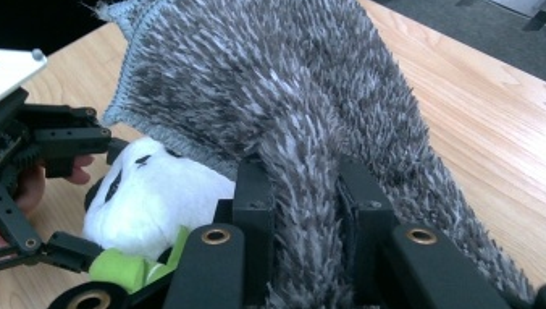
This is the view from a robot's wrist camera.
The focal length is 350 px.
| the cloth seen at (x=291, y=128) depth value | 0.087m |
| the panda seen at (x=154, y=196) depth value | 0.192m |
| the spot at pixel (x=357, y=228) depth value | 0.076m |
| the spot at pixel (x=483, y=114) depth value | 0.322m |
